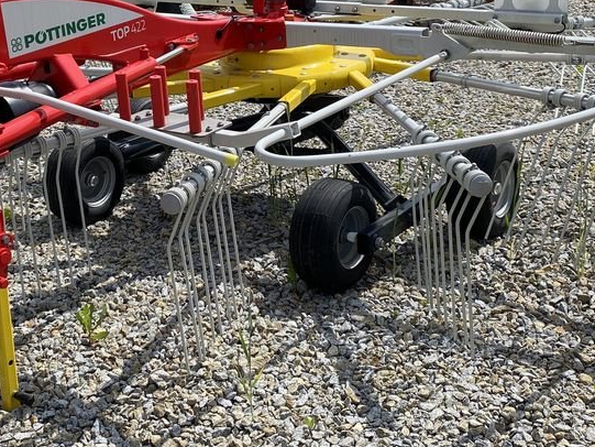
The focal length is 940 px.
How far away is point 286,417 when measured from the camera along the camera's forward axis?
343 cm

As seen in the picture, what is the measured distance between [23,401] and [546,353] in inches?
79.1

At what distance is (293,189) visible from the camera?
5388 mm

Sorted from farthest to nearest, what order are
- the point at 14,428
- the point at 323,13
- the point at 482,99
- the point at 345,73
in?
the point at 482,99 → the point at 323,13 → the point at 345,73 → the point at 14,428

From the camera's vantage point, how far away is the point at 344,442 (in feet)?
10.8

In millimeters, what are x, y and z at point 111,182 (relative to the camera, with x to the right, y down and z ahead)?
(-1038, -231, 5180)

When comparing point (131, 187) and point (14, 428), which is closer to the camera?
point (14, 428)

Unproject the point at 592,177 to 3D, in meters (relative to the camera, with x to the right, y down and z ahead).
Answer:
(1.65, -0.27, 5.42)

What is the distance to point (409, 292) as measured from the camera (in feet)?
14.0

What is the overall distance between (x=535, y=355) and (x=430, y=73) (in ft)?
4.32

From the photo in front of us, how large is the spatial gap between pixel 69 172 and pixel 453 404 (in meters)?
2.45

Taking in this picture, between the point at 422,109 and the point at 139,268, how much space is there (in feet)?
10.2

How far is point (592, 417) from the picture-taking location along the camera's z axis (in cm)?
340

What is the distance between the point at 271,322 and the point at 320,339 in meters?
0.24

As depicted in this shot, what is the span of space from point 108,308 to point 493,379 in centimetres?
168

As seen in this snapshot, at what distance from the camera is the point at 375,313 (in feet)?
13.5

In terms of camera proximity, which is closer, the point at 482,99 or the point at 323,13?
the point at 323,13

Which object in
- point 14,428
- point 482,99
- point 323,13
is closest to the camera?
point 14,428

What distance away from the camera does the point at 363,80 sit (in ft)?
14.4

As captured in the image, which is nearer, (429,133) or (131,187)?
(429,133)

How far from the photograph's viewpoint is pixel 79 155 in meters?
4.32

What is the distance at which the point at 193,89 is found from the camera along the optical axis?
10.9ft

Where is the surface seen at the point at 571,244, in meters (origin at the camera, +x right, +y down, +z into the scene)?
(1.31, 0.09, 4.66)
